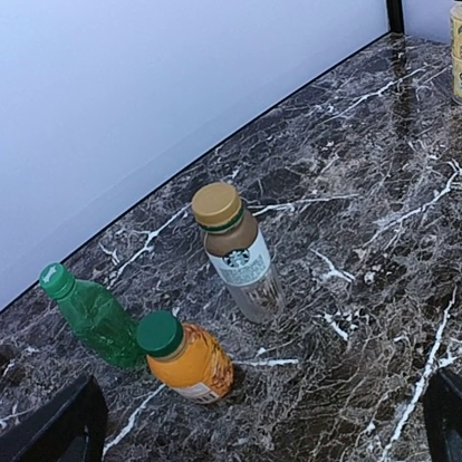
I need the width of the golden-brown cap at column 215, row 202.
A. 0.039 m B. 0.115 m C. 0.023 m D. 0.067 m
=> A
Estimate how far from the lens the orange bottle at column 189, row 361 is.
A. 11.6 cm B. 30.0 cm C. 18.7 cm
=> B
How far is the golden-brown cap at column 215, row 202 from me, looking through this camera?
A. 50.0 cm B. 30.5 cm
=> B
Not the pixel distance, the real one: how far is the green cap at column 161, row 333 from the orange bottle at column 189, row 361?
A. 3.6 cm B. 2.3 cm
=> A
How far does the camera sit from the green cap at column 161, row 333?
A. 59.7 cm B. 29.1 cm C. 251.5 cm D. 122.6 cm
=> B
